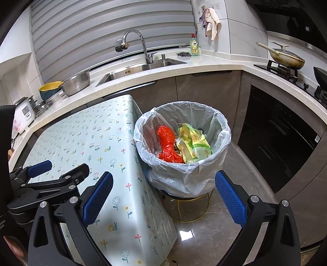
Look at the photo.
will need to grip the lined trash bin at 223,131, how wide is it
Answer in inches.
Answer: Measured across, the lined trash bin at 223,131 comes to 9.3 in.
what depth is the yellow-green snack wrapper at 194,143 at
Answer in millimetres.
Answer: In camera coordinates, the yellow-green snack wrapper at 194,143 has a depth of 301 mm.
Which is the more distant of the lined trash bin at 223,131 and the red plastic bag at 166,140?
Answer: From the camera's viewpoint, the farther of the lined trash bin at 223,131 and the red plastic bag at 166,140 is the red plastic bag.
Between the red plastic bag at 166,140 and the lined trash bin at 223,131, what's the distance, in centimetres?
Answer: The real-world distance between the red plastic bag at 166,140 and the lined trash bin at 223,131 is approximately 17.1 cm.
